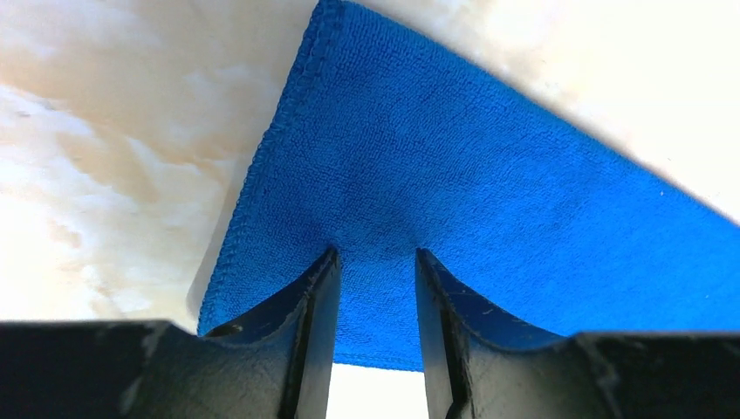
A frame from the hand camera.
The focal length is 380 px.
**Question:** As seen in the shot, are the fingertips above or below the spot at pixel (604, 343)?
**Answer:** In the shot, the fingertips are above the spot at pixel (604, 343).

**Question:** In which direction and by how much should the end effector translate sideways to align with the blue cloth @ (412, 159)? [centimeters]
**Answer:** Probably 1.3 cm right.

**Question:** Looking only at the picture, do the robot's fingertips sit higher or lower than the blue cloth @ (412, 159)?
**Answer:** The robot's fingertips are lower in the picture.

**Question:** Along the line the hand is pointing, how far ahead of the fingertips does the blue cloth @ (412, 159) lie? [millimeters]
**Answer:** That'd be 20 mm.

